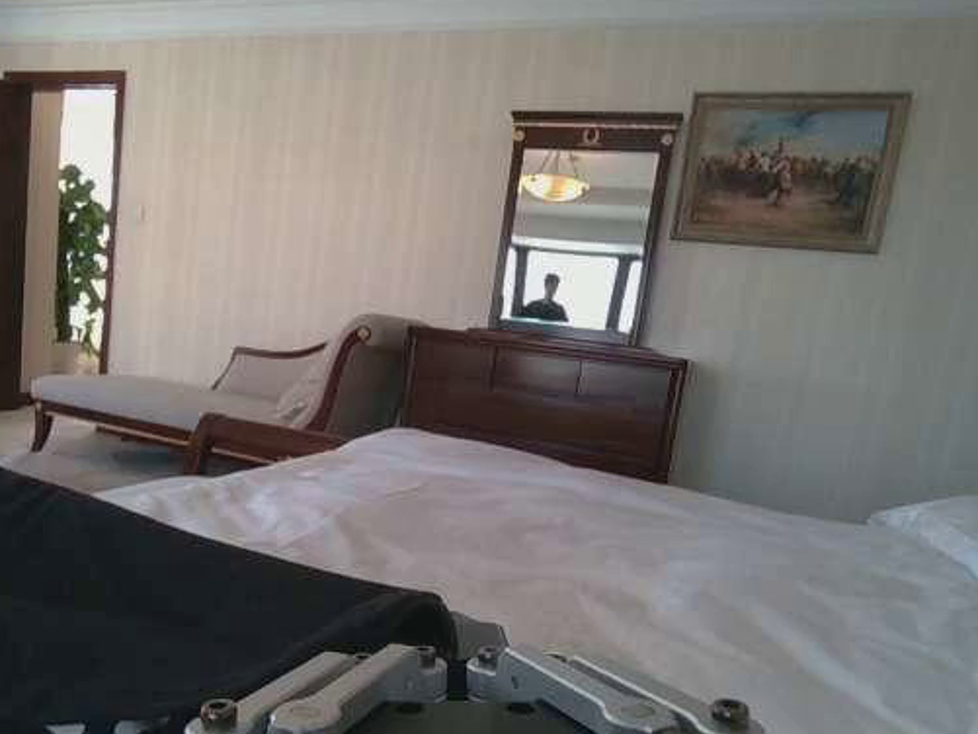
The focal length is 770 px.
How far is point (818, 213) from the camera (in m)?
3.117
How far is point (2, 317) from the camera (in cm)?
477.9
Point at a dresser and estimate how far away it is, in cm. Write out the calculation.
Pixel: (584, 405)
Endpoints: (407, 367), (677, 421)
Size in pixels = sqrt((677 - 407)**2 + (421 - 367)**2) = 275 px
True size ~ 114.3 cm
Depth = focal length * true size / size in pixels = 770 * 114.3 / 275 = 320.0 cm
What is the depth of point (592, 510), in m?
1.146
